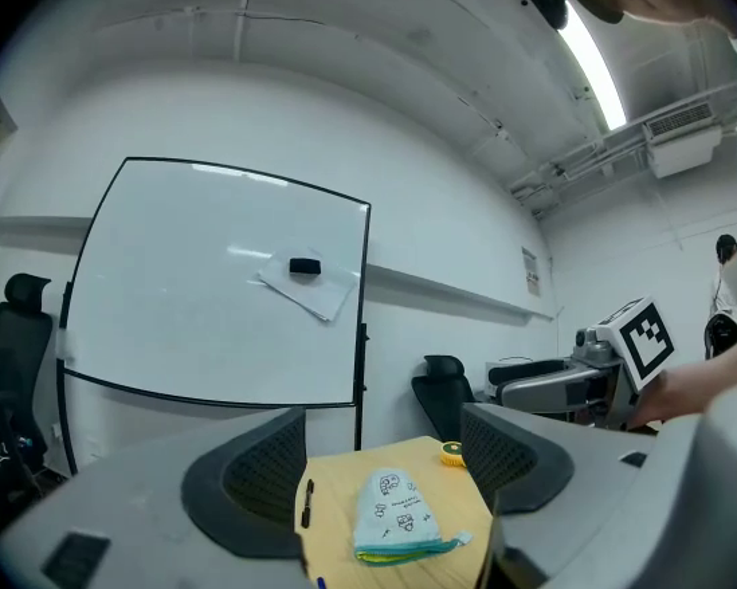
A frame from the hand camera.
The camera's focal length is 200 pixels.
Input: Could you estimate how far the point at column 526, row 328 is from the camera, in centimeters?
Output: It's 188.4 cm away.
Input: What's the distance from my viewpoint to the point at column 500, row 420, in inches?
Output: Close to 2.3 in.
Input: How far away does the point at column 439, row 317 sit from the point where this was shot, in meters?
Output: Close to 1.351 m.
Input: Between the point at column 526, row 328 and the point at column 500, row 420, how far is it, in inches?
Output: That's roughly 99.8 in.
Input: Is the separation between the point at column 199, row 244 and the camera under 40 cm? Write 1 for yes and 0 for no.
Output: 0
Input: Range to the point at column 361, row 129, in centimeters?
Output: That's 123.8 cm.
